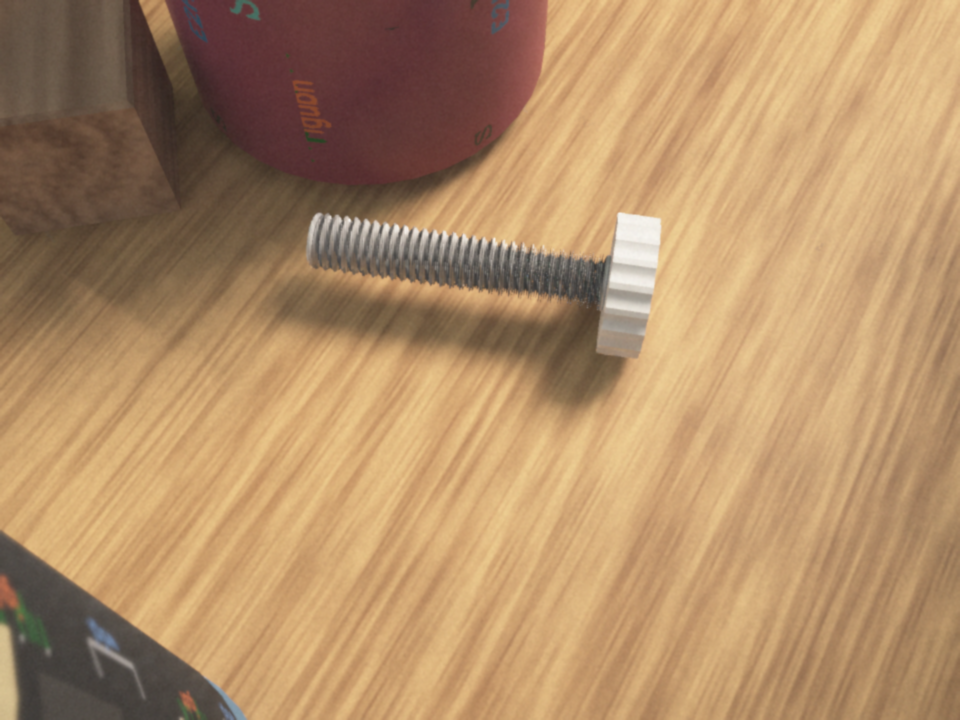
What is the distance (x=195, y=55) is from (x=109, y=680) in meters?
0.149

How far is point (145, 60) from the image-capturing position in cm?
22.0

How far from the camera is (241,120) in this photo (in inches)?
8.74

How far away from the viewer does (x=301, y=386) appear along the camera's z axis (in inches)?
8.41

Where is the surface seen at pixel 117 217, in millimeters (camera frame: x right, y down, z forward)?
(-82, -32, 230)

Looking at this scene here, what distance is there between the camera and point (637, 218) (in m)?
0.203

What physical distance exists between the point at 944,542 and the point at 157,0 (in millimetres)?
225

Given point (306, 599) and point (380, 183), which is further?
point (380, 183)

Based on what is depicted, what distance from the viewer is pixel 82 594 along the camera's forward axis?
11.6cm

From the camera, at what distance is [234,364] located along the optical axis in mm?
216

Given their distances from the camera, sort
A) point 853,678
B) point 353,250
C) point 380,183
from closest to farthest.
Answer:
point 853,678, point 353,250, point 380,183

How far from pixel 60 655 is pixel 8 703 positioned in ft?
0.046

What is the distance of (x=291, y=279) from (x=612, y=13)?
0.109 metres

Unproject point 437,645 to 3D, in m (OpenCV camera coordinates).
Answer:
(-0.008, 0.053, 0.190)

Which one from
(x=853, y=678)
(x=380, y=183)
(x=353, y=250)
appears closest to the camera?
(x=853, y=678)

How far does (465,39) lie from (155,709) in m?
0.137

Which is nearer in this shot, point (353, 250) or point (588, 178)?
point (353, 250)

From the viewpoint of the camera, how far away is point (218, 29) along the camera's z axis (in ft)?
0.645

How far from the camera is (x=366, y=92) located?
0.665 feet

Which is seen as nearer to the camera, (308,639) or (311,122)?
(308,639)

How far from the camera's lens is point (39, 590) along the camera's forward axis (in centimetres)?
9.5

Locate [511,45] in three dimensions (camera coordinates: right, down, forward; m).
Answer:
(0.007, -0.066, 0.214)

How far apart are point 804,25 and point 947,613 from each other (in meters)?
0.149
